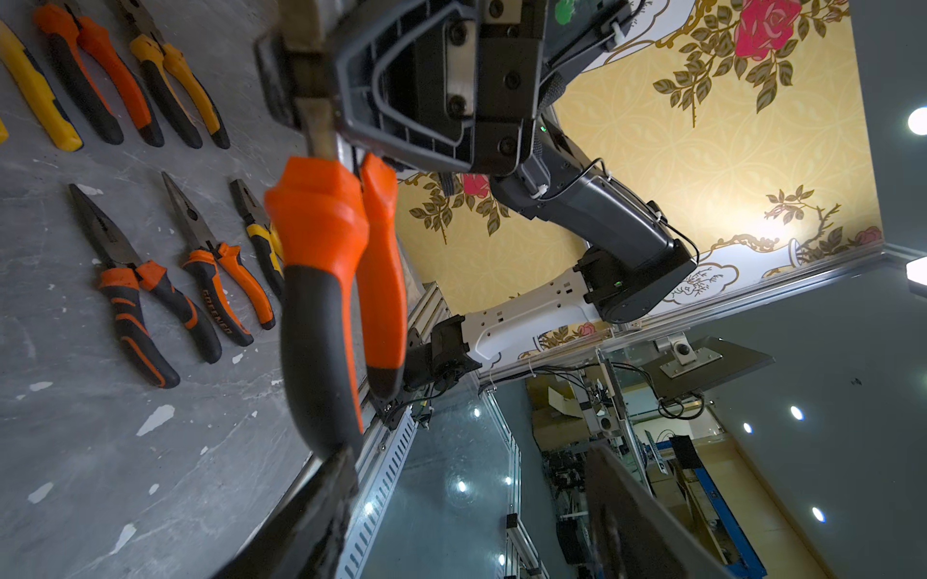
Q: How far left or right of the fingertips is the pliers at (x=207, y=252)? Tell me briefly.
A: For the pliers at (x=207, y=252): 25.0 centimetres to the left.
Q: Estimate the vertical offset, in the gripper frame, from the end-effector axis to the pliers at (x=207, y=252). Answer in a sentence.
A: The up/down move of the end effector in its own frame that lines it up with the pliers at (x=207, y=252) is 3.1 centimetres down.
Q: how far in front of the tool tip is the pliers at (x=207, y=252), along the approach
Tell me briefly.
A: 23.0 centimetres more.
